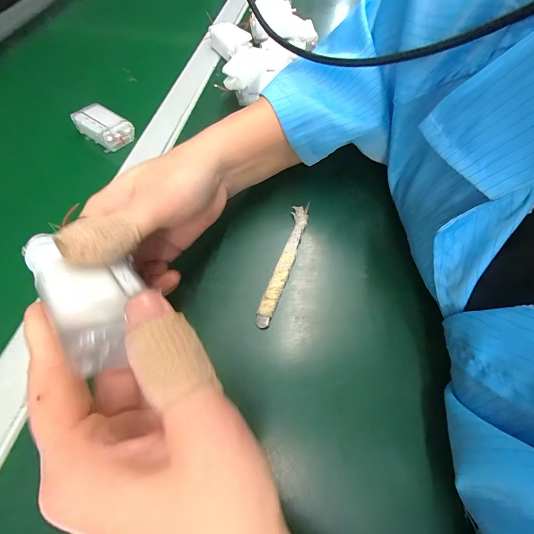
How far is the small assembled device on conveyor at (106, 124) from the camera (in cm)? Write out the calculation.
Edge pixels: (79, 109), (128, 144)
True size across the line of sight ≈ 6.8 cm
Size in the image = sqrt((128 - 79)^2 + (144 - 109)^2) = 60 px
Focal length ≈ 290 px
Depth = focal length * true size / size in the image = 290 * 6.8 / 60 = 32.9 cm
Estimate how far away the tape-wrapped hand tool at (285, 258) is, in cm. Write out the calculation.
Edge pixels: (303, 206), (260, 329)
True size across the line of sight ≈ 11.0 cm
Size in the image = sqrt((303 - 260)^2 + (329 - 206)^2) = 130 px
Depth = focal length * true size / size in the image = 290 * 11.0 / 130 = 24.5 cm
